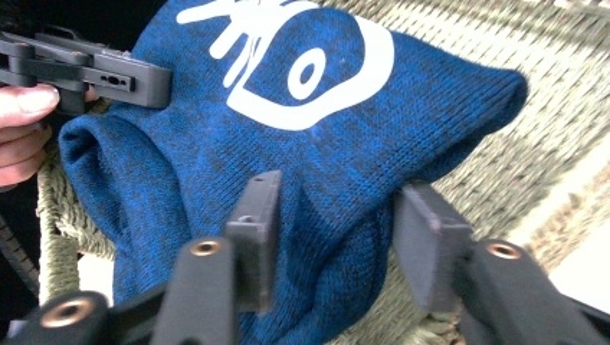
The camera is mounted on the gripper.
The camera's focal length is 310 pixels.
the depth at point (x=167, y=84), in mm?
Approx. 185 millimeters.
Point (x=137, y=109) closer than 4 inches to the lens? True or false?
False.
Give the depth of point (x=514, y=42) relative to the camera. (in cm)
Approx. 25 centimeters.
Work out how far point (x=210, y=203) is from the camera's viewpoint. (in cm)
Approx. 15 centimeters.
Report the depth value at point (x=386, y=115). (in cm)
Approx. 9 centimeters.
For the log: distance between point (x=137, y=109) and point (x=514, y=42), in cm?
Approx. 29 centimeters.
